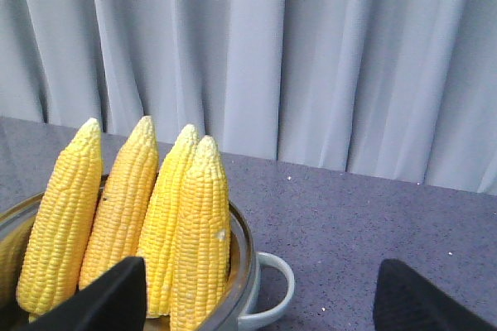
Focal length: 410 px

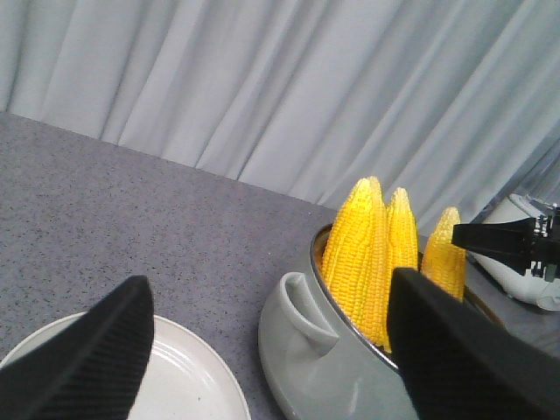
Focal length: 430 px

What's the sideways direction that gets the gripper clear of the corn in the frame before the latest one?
Right.
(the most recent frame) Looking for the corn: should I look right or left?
Right.
